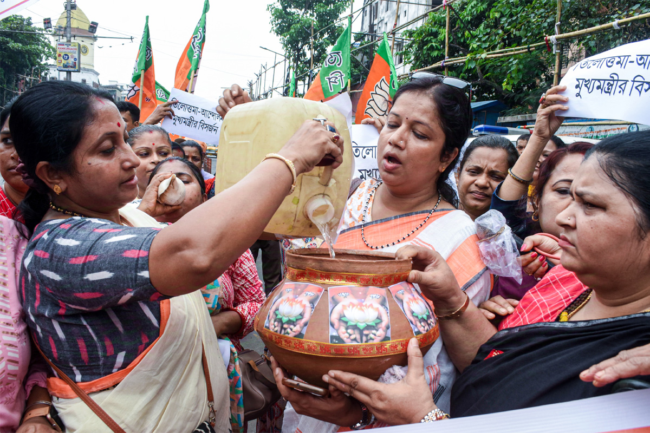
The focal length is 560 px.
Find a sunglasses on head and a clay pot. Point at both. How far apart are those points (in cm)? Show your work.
Sunglasses on head: pixel (444, 81), depth ≈ 116.1 cm
Clay pot: pixel (344, 314), depth ≈ 82.8 cm
Offset across the image ≈ 47.9 cm
Depth offset = 116.1 - 82.8 = 33.3 cm
Total distance = √(offset across the image² + depth offset²) = √(47.9² + 33.3²) = 58.3 cm
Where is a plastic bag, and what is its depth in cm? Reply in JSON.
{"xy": [498, 245], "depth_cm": 103.0}
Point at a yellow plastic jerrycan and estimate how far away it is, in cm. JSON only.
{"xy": [270, 137], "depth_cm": 92.3}
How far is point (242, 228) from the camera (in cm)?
74.7
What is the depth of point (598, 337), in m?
0.824
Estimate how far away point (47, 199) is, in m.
0.932
